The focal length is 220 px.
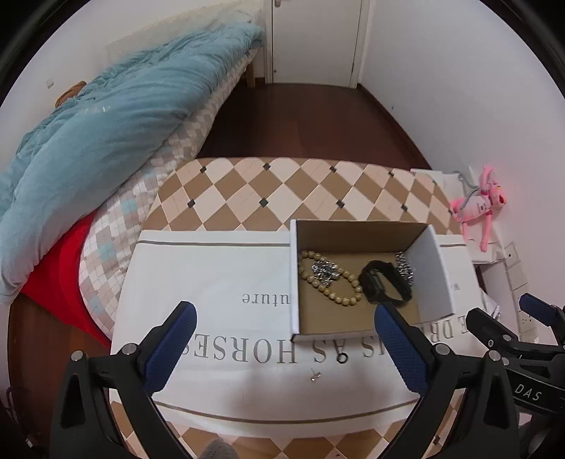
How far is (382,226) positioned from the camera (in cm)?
23.7

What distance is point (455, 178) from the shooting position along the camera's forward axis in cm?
71.5

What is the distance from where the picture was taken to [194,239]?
29.7 cm

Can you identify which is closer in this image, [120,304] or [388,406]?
[388,406]

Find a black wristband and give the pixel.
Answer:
(385, 286)

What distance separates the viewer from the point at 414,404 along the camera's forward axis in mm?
177

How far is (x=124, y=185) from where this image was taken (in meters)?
0.32

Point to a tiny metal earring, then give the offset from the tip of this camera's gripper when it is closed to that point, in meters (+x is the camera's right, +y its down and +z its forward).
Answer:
(315, 375), offset (0.035, 0.117, 0.077)

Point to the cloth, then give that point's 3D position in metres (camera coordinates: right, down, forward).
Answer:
(212, 282), at (-0.092, 0.055, 0.264)

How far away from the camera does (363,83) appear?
1.63 m

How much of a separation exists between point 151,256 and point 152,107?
0.953 feet

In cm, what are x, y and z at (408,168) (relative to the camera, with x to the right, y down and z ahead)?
(75.0, -43.0, 110.2)

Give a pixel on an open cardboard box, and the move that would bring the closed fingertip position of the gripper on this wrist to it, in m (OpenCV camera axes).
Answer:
(429, 268), offset (0.183, 0.002, 0.098)

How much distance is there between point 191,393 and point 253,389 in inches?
2.97

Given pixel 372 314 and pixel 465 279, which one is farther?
pixel 465 279

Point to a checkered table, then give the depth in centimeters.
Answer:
(282, 191), 34.6 centimeters

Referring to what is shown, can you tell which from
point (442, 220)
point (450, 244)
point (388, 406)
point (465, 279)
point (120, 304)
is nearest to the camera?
point (388, 406)

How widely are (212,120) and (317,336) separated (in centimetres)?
64.0

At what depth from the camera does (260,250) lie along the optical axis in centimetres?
29.0

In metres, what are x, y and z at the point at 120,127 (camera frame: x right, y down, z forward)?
(-0.287, -0.197, 0.260)

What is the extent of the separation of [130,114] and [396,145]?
1473 mm

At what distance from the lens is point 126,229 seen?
0.951 ft

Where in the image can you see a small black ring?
(342, 359)
